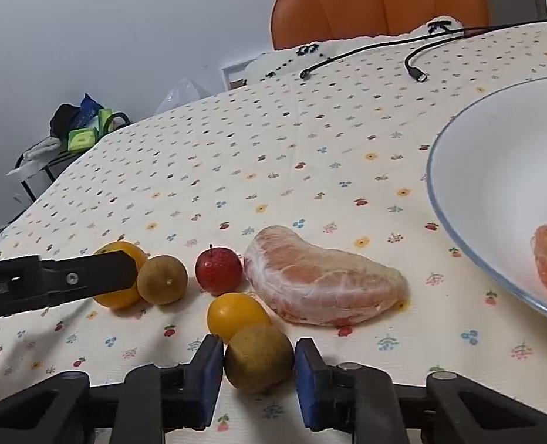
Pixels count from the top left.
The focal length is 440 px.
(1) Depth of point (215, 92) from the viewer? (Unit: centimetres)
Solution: Approximately 179.3cm.
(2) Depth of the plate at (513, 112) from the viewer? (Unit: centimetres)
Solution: Approximately 21.6cm.
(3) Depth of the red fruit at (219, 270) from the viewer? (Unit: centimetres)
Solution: Approximately 21.6cm.
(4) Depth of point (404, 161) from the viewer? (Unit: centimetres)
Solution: Approximately 27.0cm.
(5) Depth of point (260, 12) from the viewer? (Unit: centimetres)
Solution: Approximately 160.4cm.
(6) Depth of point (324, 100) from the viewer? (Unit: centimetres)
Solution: Approximately 41.5cm.
